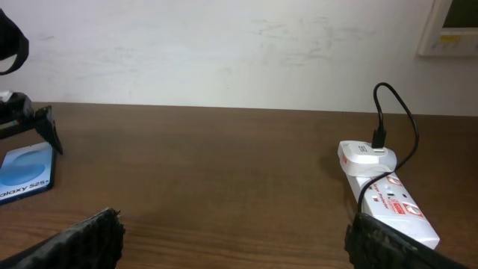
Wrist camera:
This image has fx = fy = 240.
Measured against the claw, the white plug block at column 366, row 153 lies right.
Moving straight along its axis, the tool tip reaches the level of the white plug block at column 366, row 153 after 0.226 meters.
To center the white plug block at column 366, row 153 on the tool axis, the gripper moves 0.180 meters right and 0.095 meters down.
